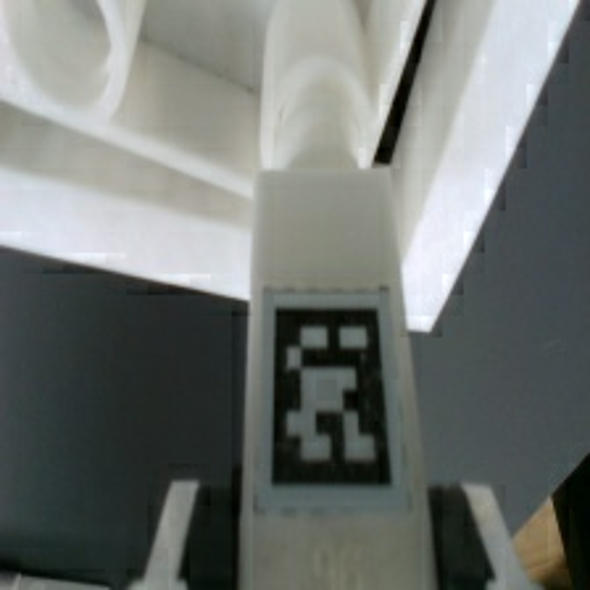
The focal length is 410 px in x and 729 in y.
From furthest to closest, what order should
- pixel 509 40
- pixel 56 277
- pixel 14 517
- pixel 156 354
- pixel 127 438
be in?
pixel 14 517
pixel 127 438
pixel 156 354
pixel 56 277
pixel 509 40

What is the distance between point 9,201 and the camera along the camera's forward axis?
0.419 ft

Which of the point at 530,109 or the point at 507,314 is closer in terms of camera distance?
the point at 530,109

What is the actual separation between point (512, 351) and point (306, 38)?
16.6 centimetres

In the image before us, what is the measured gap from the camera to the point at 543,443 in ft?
0.83

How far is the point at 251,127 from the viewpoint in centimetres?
12.9

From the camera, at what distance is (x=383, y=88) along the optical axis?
0.361 feet

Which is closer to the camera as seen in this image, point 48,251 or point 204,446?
point 48,251

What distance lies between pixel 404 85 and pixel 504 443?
16.9cm

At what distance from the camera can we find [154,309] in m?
0.19

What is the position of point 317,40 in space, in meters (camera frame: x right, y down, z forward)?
(0.004, -0.032, 0.096)

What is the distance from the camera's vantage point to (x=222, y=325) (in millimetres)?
199

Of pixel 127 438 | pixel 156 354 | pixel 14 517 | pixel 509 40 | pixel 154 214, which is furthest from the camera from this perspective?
pixel 14 517

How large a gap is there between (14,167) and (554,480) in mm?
310

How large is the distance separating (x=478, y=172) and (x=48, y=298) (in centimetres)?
18.0

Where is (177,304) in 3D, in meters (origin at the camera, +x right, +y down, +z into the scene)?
(-0.056, 0.004, 0.192)

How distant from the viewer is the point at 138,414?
0.23 metres

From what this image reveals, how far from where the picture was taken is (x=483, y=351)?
21.2 centimetres

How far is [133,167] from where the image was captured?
0.13 metres

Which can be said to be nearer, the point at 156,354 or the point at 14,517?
the point at 156,354

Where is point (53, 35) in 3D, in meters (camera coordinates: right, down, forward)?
(-0.069, -0.040, 0.117)
